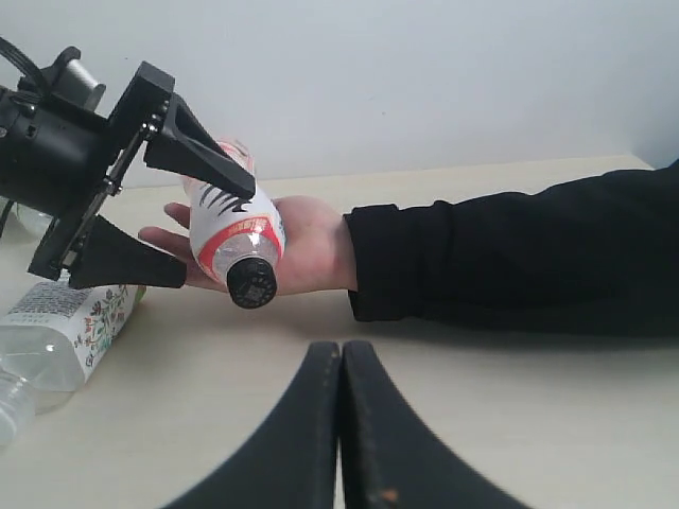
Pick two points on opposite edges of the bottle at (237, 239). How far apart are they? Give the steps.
Real span ≈ 6.8 cm
Endpoints: (232, 195), (245, 308)
Span in the image = √((245 − 232)² + (308 − 195)²) = 114 px
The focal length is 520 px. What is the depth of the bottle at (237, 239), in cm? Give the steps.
Depth = focal length × real span ÷ span in the image = 520 × 6.8 ÷ 114 = 31.0 cm
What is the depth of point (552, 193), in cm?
37.2
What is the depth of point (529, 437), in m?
0.334
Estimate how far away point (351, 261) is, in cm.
37.6
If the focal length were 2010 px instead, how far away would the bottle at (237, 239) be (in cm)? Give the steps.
Depth = focal length × real span ÷ span in the image = 2010 × 6.8 ÷ 114 = 119.9 cm
